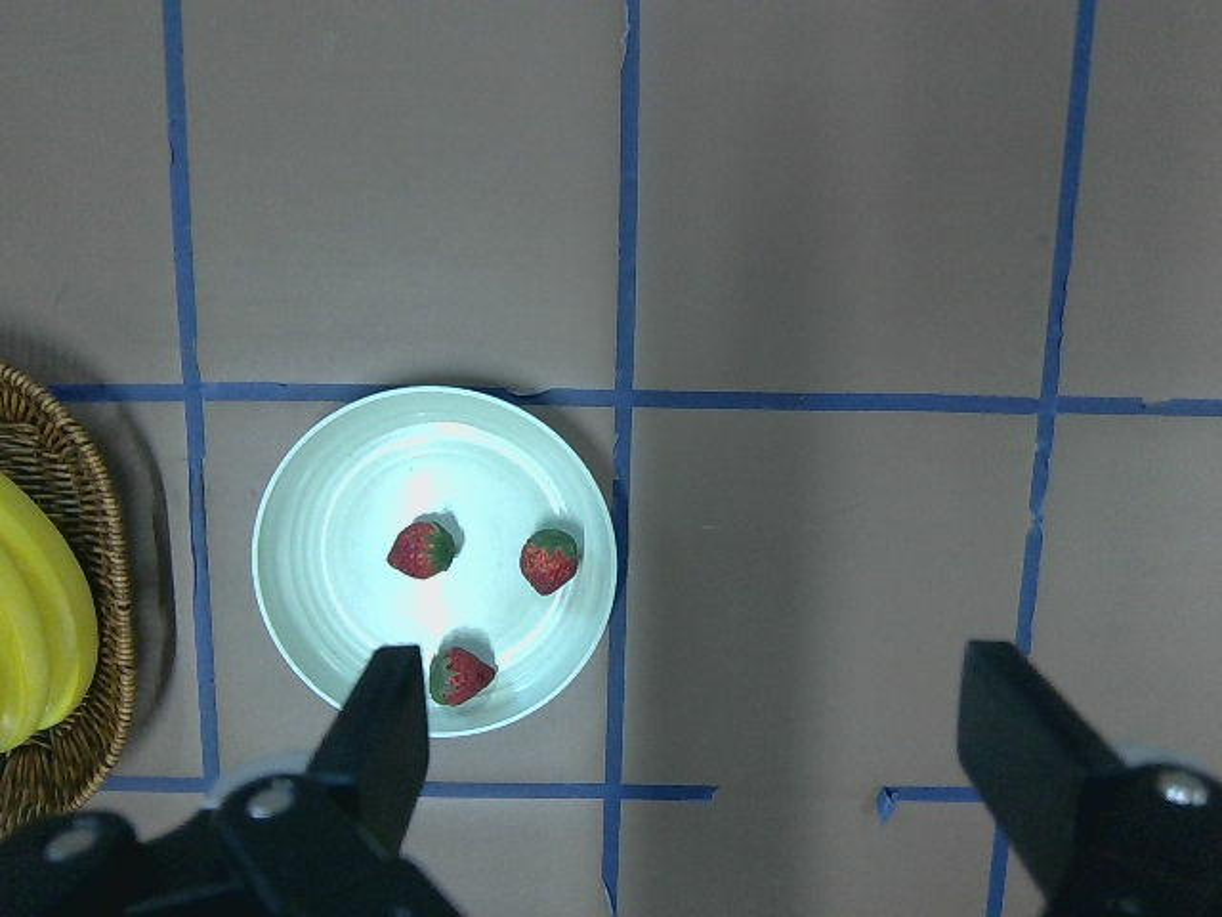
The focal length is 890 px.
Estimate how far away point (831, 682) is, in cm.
52.6
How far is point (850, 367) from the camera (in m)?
0.497
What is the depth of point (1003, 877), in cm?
54.8
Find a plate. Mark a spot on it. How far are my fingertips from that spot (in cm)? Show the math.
Where the fingertips would meet: pixel (690, 672), depth: about 15.9 cm
Plate: pixel (327, 556), depth: about 50.0 cm
Forward = object depth - fingertip depth = 50.0 - 15.9 = 34.1 cm
Right of the fingertips: about -17.9 cm
Down from the fingertips: about 1.8 cm
Total distance = sqrt(forward^2 + right^2 + down^2) = sqrt(34.1^2 + (-17.9)^2 + 1.8^2) = 38.6 cm
